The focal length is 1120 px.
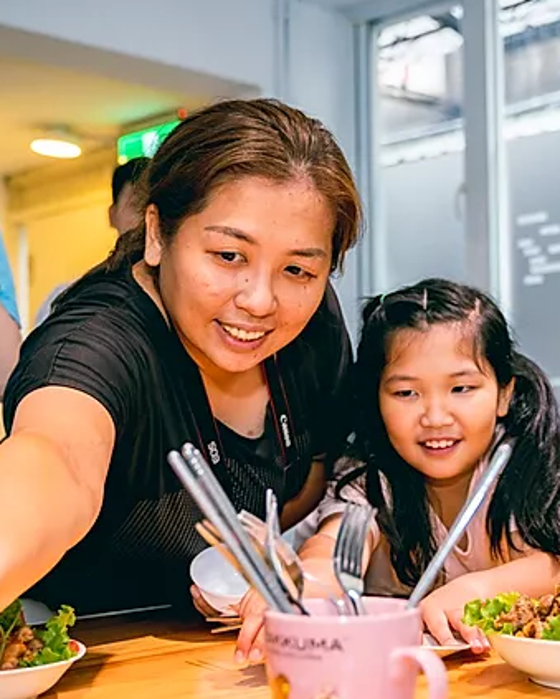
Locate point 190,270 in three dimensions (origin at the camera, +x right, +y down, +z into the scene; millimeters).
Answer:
(-99, -88, 1237)

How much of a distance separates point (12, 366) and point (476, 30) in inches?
85.5

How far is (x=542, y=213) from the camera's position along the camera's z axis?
3515mm

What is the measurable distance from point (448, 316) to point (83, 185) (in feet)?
12.8

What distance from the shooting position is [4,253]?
7.19ft

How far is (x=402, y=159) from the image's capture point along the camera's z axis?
393 cm

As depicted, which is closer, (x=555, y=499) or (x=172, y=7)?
(x=555, y=499)

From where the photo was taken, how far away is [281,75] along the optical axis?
3.69m

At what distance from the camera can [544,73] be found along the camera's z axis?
353 cm

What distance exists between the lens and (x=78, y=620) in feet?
4.25

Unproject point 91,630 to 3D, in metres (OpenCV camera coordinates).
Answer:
(-0.21, 0.31, 1.23)

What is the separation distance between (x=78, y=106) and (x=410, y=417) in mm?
3294

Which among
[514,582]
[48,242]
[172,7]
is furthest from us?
[48,242]

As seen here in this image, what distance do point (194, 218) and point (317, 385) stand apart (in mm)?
357

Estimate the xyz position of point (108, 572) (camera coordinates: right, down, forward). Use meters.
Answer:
(-0.21, 0.27, 1.37)

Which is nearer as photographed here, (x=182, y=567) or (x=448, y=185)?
(x=182, y=567)

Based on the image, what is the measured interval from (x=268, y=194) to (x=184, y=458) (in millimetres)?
551

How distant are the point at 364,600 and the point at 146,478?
0.59 m

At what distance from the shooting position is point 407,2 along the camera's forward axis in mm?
3757

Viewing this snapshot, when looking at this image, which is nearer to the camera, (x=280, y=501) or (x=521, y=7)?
(x=280, y=501)

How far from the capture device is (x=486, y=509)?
1.49 m

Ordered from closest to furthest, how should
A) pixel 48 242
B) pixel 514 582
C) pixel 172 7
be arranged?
pixel 514 582
pixel 172 7
pixel 48 242

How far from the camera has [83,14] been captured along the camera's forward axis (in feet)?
10.4
